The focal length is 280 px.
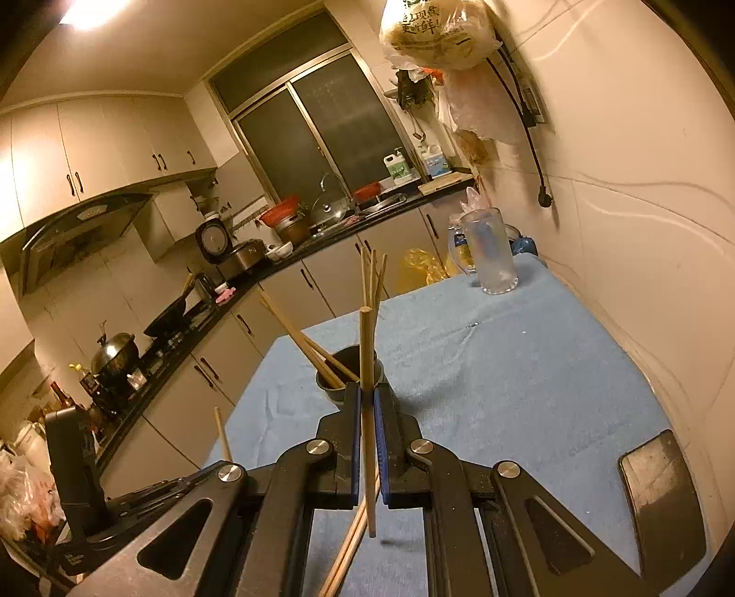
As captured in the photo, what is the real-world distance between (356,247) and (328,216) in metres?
0.639

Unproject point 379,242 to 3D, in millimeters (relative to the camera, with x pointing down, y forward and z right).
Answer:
(-410, 1513, 92)

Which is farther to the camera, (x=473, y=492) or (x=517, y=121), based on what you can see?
(x=517, y=121)

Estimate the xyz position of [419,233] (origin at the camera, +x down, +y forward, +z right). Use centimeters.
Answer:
(-44.6, 145.5, 30.8)

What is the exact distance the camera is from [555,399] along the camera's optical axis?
26.3cm

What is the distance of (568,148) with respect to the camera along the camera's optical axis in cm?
35.9

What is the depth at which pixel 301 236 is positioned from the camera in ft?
6.235

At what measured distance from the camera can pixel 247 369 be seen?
4.630ft

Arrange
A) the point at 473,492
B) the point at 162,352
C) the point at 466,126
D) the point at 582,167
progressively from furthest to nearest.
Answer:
the point at 162,352, the point at 466,126, the point at 582,167, the point at 473,492

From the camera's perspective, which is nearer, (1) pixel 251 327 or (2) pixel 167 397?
(2) pixel 167 397

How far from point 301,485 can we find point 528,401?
31.0cm

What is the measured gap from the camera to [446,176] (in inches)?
61.20

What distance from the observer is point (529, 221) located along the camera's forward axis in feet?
2.530

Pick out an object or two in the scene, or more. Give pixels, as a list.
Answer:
- chopstick [366,349]

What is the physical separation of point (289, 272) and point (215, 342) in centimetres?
64.0

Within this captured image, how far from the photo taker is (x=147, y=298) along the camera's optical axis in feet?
4.598

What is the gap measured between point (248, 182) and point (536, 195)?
200.4cm

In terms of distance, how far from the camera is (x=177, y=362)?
1012mm
